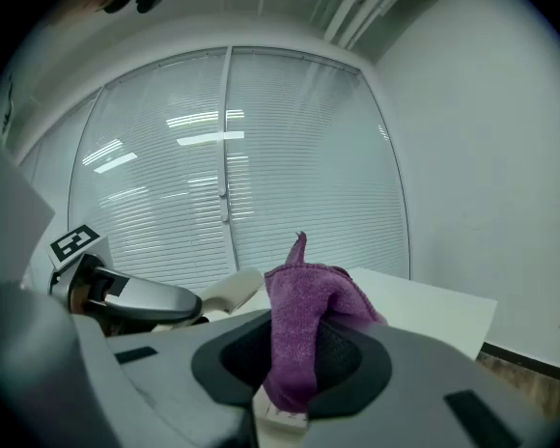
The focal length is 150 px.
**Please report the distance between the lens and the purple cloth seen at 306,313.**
7.6 cm

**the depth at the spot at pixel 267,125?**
68.8 cm

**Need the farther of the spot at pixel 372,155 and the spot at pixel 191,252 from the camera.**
the spot at pixel 372,155

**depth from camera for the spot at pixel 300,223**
67.8 cm

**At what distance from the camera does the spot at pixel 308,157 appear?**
71.1 cm

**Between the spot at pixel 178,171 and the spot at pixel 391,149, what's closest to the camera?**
the spot at pixel 178,171

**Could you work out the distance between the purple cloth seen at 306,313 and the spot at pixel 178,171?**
76.4 cm

